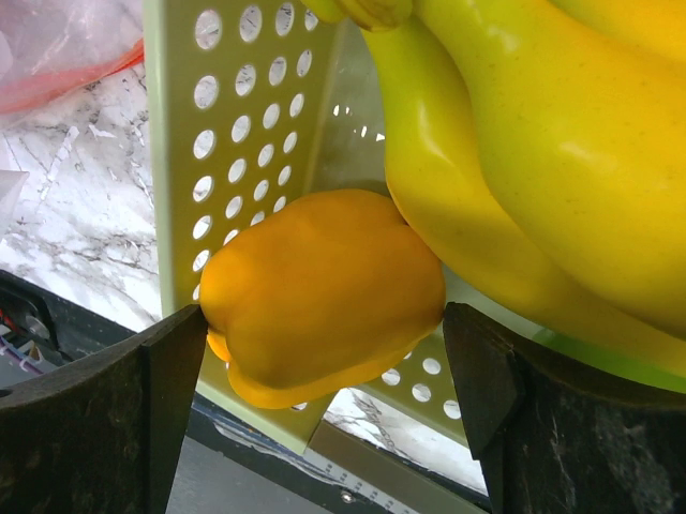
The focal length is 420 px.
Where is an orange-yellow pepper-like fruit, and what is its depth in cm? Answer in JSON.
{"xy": [323, 295], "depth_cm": 12.3}
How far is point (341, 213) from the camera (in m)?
0.143
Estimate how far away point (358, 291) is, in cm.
12.7
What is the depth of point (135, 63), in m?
0.200
